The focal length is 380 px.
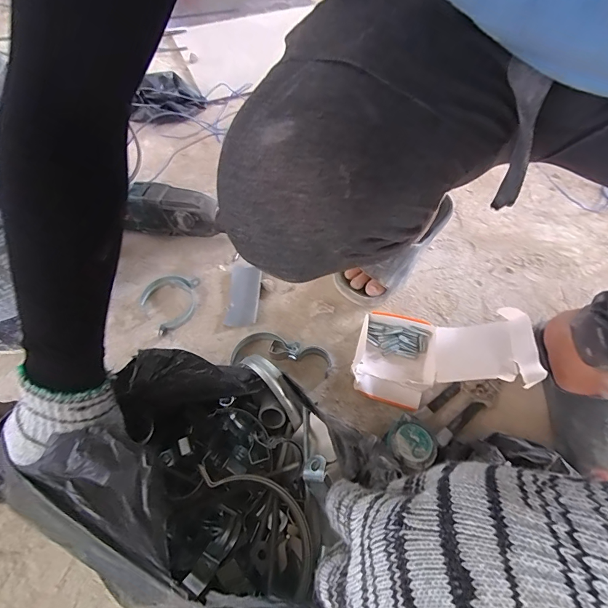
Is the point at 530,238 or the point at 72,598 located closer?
the point at 72,598

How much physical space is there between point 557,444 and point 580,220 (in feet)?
1.61

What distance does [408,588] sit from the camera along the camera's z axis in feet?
0.48

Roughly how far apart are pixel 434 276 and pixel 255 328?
33.6 centimetres

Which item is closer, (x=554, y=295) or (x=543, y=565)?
(x=543, y=565)

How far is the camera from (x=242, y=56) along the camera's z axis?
4.421 feet

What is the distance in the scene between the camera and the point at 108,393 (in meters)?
0.34

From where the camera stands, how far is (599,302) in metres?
0.45

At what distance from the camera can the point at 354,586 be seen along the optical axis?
0.540 ft

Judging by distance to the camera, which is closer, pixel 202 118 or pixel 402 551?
pixel 402 551

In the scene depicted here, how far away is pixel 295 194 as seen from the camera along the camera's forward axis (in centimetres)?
22.4

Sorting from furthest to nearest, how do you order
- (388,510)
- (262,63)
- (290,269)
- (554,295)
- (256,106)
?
(262,63) > (554,295) > (290,269) > (256,106) > (388,510)

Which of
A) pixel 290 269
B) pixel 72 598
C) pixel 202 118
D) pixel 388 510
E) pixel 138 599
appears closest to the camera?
pixel 388 510

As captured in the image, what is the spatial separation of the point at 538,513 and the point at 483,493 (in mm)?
20

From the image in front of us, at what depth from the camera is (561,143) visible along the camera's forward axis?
0.40 m

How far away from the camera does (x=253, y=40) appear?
1.36 meters

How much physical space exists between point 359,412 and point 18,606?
46.5cm

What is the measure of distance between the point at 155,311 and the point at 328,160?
1.724ft

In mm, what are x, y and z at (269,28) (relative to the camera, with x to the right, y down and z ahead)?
(-128, -1038, 1410)

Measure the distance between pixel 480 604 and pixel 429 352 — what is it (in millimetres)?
462

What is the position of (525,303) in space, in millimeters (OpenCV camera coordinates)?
(380, -2, 645)

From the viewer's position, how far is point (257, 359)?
1.727 ft

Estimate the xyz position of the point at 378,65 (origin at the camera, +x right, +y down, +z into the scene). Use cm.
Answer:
(4.9, -15.8, 24.8)
